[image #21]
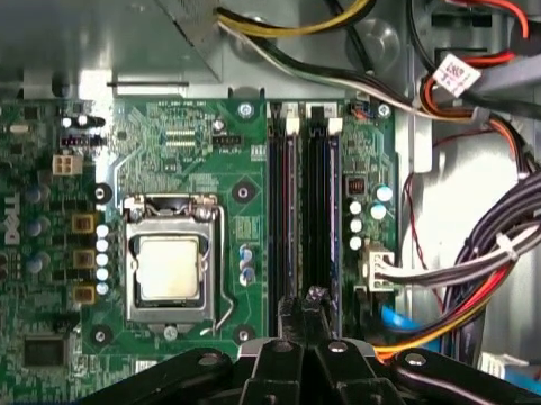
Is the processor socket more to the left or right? left
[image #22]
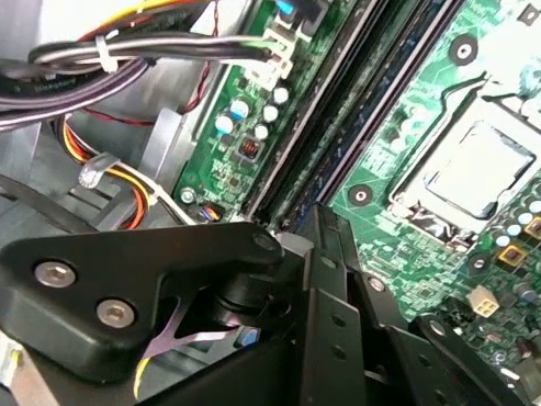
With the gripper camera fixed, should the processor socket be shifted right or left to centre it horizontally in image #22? left
